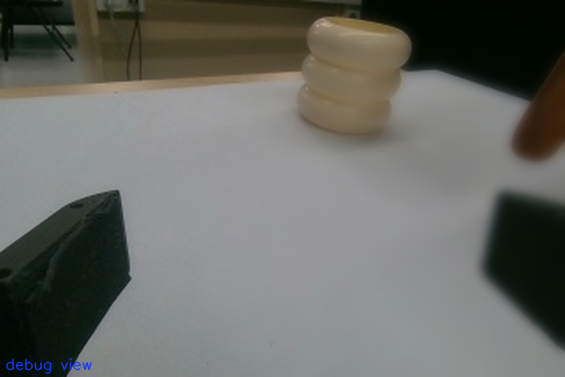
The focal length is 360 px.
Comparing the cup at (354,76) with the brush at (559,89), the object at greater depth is the cup.
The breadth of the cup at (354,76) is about 9.8 cm.
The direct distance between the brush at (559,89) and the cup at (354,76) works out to 16.2 cm.
